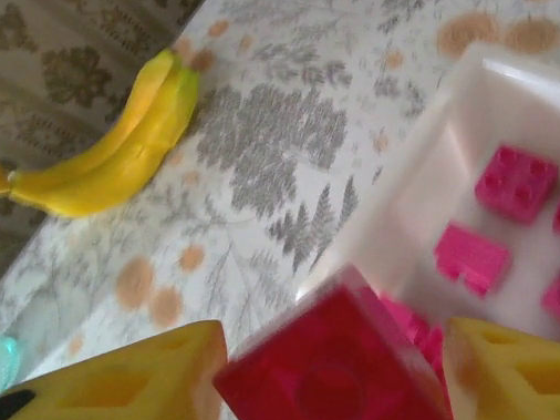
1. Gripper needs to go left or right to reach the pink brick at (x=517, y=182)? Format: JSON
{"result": "right"}
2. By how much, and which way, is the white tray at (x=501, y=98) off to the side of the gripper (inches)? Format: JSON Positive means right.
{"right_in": 3}
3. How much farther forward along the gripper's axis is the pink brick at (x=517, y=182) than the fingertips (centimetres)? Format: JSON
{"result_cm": 13}
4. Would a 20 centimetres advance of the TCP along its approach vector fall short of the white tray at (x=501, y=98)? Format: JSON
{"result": false}
